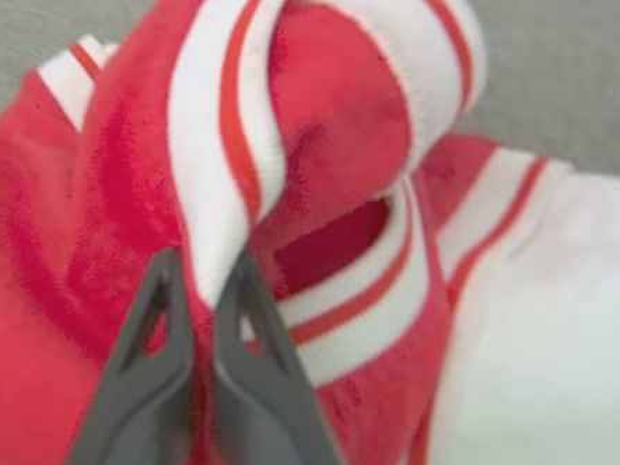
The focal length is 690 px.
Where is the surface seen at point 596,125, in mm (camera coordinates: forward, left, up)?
(203, -78, 30)

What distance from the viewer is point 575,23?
221mm

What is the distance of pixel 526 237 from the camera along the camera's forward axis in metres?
0.163

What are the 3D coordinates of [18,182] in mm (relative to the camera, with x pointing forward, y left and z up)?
(130, 59, 10)

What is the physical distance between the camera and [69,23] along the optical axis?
9.36 inches

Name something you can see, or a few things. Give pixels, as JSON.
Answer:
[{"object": "garment", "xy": [282, 151]}]

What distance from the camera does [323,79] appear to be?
0.111 metres

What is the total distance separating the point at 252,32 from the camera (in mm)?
110

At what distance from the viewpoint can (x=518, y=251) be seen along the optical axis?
162mm

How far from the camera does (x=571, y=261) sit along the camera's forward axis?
0.158m

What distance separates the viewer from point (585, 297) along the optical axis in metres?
0.150
